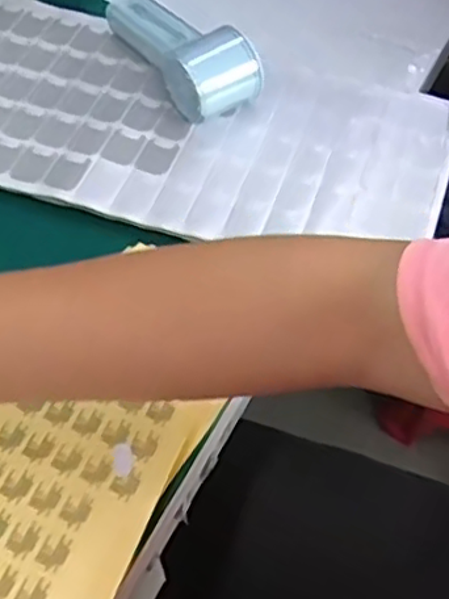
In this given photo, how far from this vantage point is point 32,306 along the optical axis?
0.34 metres

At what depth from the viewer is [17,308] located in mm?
341

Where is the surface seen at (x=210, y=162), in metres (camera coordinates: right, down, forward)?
(-0.010, -0.100, 0.529)

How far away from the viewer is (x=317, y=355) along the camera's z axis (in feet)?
1.12

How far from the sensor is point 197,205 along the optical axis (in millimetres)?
507

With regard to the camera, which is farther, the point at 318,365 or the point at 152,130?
the point at 152,130

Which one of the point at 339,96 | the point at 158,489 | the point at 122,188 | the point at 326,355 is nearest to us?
the point at 326,355

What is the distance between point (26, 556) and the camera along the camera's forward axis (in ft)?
1.25

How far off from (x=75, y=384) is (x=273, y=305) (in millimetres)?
99

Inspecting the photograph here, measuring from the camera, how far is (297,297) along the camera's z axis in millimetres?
333

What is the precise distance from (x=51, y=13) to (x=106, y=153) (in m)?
0.19

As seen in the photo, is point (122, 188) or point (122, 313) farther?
point (122, 188)

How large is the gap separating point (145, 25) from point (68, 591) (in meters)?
0.42

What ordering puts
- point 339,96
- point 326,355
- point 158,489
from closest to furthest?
point 326,355 → point 158,489 → point 339,96

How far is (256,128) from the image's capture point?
555 mm

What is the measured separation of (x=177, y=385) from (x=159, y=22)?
13.77 inches

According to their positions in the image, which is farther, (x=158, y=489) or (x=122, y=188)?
(x=122, y=188)

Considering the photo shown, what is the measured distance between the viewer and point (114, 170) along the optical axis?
0.53m

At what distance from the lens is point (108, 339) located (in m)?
0.35

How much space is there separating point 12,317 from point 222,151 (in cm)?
24.6

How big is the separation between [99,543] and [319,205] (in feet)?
0.83

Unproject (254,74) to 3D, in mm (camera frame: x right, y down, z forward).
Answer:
(22, -167, 532)

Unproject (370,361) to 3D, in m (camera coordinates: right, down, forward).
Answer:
(0.067, 0.028, 0.335)
